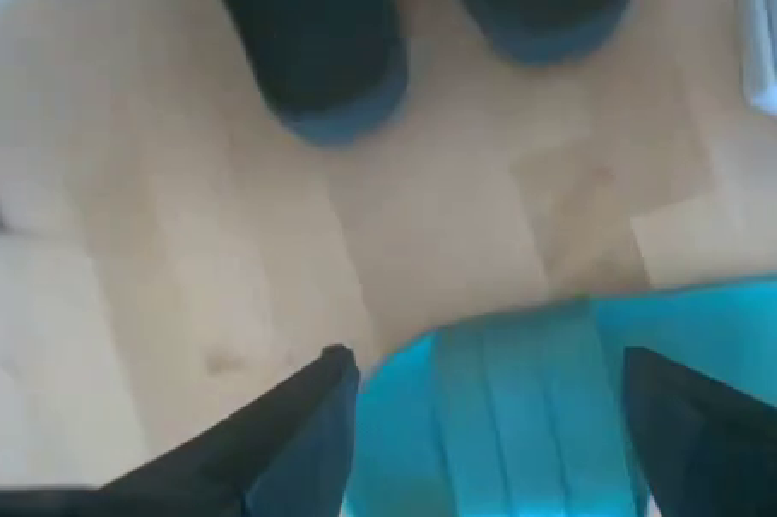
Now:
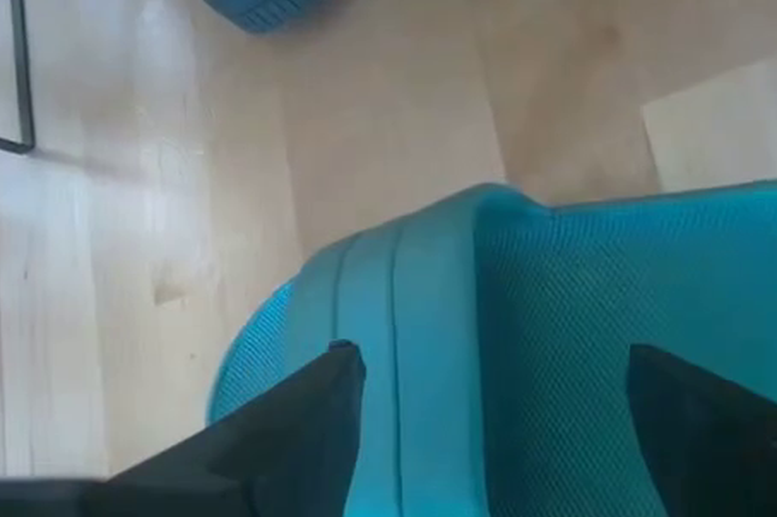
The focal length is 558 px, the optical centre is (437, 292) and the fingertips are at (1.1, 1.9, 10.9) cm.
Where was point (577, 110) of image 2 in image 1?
[586, 217]
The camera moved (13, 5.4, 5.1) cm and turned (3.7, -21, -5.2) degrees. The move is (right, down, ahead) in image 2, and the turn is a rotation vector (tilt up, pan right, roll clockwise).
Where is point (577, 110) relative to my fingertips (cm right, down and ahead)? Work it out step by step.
Same point in image 1: (586, 217)
Lens distortion: small
With the camera's turn undone = (586, 217) rotated by (-3.7, 21, 5.2) degrees = (846, 270)
Parallax in x = 846 - 577 = 269 px
Pixels from centre = 846 - 437 = 409 px
Depth = (focal length × move right - pixels from centre × move ahead) / parallax = (558 × 13 - 409 × 5.1) / 269 = (7254 - 2085.9) / 269 = 5168.1 / 269 = 19.2 cm
Right of the camera = (x - centre x) × depth / focal length = (577 - 437) × 19.2 / 558 = 4.8 cm
Down from the camera = (y - centre y) × depth / focal length = (110 - 292) × 19.2 / 558 = -6.3 cm
From the fingertips = (right, down, depth) - fingertips = (4.8, -6.3, 19.2) - (1.1, 1.9, 10.9) = (3.7, -8.2, 8.3) cm
Between the fingers? no
